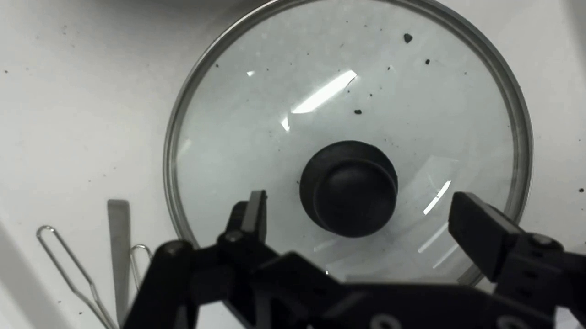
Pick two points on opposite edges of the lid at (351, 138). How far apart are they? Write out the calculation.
Physical size: about 25.0 cm
Edge pixels: (167, 132), (531, 144)
Size in pixels = sqrt((531 - 167)^2 + (144 - 132)^2) = 364 px
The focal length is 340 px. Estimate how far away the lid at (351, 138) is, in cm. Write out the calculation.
Distance from the camera = focal length * physical size / size in pixels = 340 * 25.0 / 364 = 23.4 cm
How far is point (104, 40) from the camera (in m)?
0.229
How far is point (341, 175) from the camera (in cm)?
18.7
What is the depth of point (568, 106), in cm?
22.7
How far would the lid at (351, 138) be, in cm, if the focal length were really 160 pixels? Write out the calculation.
Distance from the camera = focal length * physical size / size in pixels = 160 * 25.0 / 364 = 11.0 cm
